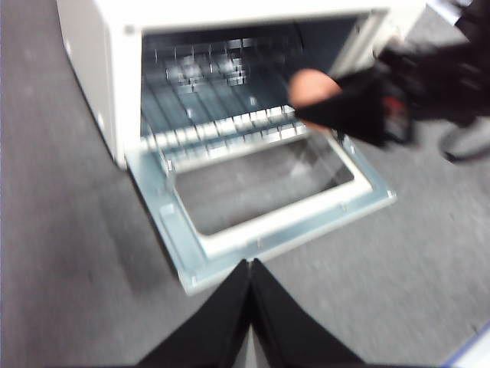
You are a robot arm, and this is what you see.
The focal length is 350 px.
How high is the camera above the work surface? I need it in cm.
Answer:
about 35.5 centimeters
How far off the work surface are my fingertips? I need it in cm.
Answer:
about 24.2 centimeters
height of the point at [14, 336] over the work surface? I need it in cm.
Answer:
about 0.0 centimeters
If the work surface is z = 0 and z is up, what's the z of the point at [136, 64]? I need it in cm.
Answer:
about 16.3 centimeters
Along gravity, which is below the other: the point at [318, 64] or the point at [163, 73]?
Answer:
the point at [163, 73]
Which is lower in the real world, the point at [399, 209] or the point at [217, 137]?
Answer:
the point at [399, 209]
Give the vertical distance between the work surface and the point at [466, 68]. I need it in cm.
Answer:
about 23.6 centimeters
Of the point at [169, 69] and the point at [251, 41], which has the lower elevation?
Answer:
the point at [169, 69]
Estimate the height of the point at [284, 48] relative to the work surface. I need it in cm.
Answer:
about 5.5 centimeters
